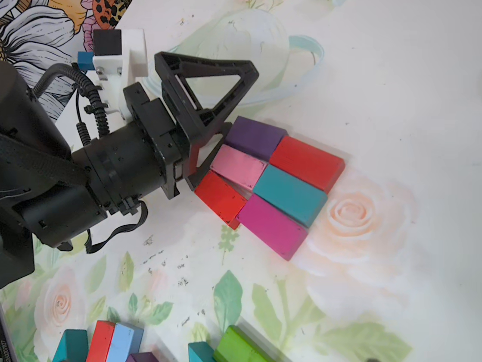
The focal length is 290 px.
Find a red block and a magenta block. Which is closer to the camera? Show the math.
Red block: at (219, 198), depth ≈ 29.5 cm
Magenta block: at (271, 225), depth ≈ 25.8 cm
Depths: 25.8 < 29.5
Answer: magenta block
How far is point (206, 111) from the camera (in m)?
0.212
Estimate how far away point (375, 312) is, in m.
0.211
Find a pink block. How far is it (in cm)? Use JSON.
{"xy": [237, 166], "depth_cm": 29.3}
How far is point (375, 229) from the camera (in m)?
0.227
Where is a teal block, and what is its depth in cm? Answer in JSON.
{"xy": [291, 194], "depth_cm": 25.6}
